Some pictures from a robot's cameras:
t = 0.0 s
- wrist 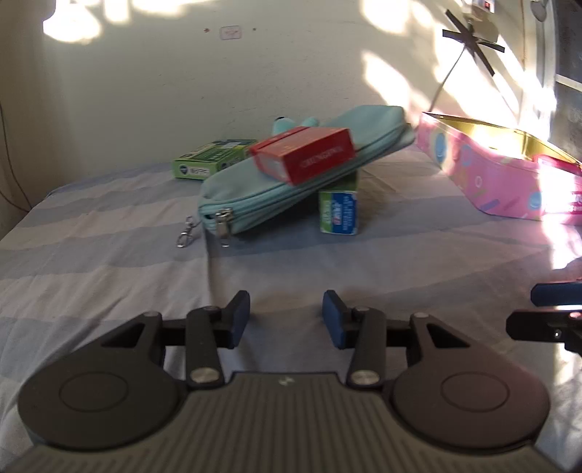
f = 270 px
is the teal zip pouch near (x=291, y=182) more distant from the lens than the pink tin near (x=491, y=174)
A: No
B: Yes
A: No
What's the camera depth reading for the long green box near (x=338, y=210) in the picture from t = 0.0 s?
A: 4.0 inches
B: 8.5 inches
B: 8.5 inches
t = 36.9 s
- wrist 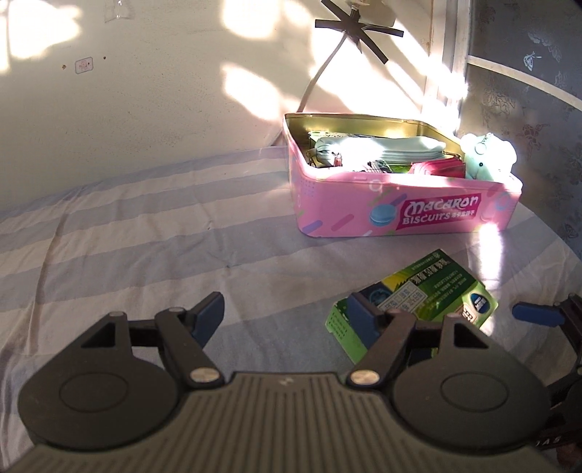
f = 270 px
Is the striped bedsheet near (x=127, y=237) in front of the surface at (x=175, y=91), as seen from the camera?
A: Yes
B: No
A: Yes
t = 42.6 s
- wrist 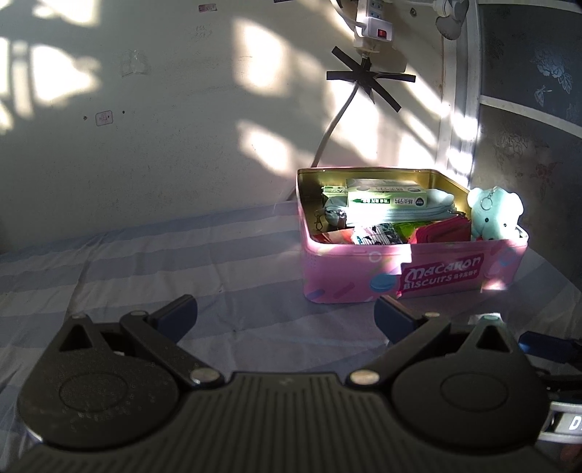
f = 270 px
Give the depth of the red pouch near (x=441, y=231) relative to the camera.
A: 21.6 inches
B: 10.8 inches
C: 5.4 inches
B: 10.8 inches
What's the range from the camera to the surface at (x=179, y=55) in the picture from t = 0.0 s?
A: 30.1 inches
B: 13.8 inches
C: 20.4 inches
B: 13.8 inches
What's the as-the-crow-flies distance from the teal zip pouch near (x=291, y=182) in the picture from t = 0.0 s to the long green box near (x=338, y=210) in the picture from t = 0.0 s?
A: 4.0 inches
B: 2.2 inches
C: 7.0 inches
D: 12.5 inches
B: 2.2 inches
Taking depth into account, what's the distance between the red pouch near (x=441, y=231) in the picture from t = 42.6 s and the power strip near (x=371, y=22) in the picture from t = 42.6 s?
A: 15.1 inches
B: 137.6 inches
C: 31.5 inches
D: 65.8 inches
A: 15.1 inches
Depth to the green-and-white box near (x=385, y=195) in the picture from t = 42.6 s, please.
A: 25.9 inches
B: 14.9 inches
B: 14.9 inches
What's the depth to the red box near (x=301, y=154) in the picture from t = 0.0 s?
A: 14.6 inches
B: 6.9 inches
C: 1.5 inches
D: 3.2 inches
B: 6.9 inches
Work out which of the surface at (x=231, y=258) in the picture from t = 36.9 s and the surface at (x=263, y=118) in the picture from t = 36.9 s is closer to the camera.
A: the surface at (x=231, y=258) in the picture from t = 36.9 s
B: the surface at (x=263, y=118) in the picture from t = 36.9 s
A: the surface at (x=231, y=258) in the picture from t = 36.9 s
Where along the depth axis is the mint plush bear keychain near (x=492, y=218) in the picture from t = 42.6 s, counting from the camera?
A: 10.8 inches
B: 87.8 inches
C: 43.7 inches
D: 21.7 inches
A: 10.8 inches
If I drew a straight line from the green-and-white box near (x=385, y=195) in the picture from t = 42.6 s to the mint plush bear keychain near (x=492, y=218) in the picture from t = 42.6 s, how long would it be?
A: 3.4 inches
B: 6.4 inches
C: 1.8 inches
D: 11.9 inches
B: 6.4 inches
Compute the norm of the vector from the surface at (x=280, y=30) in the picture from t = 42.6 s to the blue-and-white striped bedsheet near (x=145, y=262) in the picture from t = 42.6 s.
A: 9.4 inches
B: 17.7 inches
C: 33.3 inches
B: 17.7 inches
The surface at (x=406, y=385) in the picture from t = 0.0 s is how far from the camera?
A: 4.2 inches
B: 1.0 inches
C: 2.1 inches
C: 2.1 inches
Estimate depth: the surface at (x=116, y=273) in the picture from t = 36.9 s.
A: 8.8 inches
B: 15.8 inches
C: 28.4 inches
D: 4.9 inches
A: 8.8 inches
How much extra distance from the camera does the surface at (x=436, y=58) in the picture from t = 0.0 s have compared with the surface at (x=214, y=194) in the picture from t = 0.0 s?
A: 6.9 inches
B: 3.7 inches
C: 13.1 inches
A: 6.9 inches
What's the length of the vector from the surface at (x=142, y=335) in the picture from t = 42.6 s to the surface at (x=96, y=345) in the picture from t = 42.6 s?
0.6 inches
